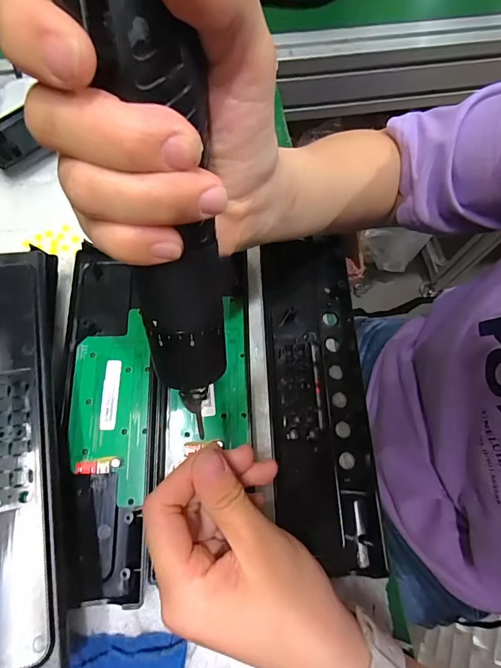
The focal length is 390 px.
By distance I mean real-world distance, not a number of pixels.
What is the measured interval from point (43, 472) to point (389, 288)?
3.782 feet

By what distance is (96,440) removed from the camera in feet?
0.877

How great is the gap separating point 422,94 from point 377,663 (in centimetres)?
56.6

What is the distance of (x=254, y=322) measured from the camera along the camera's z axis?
1.025 ft

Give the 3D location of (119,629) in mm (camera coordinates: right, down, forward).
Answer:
(-81, 182, 242)

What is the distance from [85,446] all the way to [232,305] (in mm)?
144

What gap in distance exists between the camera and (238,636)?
164 mm

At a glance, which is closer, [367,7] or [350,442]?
[350,442]

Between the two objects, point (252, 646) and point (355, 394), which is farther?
point (355, 394)

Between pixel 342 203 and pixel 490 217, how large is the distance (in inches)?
4.52

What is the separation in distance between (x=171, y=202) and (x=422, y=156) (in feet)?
0.776

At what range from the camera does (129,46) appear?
10.7cm

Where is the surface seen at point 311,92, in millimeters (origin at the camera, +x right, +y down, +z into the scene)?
(72, -286, 465)

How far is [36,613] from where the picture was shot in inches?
7.55

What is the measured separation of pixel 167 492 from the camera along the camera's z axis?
18.5 centimetres

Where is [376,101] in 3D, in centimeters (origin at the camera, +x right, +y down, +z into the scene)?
(15.7, -28.9, 48.9)

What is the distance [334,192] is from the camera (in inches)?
9.69

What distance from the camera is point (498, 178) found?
0.255 m

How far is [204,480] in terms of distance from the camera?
185 millimetres

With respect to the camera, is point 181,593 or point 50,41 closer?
point 50,41

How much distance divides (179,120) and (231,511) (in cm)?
16.2

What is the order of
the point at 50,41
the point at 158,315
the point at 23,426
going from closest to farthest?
the point at 50,41, the point at 158,315, the point at 23,426

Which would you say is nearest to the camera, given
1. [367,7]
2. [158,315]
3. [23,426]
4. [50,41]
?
[50,41]
